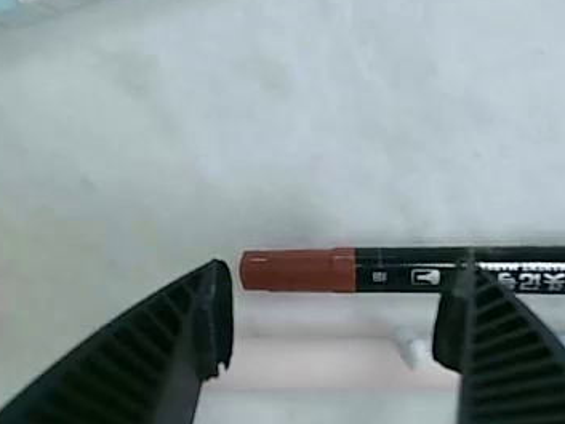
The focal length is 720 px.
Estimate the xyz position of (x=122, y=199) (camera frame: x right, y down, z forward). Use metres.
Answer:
(-0.037, -0.003, 0.167)

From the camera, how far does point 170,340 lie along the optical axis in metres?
0.112

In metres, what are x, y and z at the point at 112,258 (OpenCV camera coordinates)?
(-0.040, 0.011, 0.169)

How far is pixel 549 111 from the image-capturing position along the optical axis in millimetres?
156

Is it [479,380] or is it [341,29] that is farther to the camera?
[341,29]

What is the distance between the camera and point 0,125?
0.549 ft

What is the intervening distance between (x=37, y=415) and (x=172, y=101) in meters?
0.087

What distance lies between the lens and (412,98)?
15.8 cm

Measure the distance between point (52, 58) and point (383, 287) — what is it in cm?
9.1

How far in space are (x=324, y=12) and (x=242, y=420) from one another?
96 millimetres

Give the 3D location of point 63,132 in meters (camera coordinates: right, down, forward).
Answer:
(-0.051, -0.019, 0.166)

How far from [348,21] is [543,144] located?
0.050m

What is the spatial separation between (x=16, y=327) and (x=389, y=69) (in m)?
0.106

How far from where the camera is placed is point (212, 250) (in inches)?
6.56

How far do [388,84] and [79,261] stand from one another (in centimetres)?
8.2

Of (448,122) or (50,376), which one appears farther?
(448,122)

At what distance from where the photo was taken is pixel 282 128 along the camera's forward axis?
16.2 centimetres

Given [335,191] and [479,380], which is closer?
[479,380]

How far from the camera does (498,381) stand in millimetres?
100

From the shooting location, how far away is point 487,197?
6.28 inches

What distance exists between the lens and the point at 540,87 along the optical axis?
155 mm
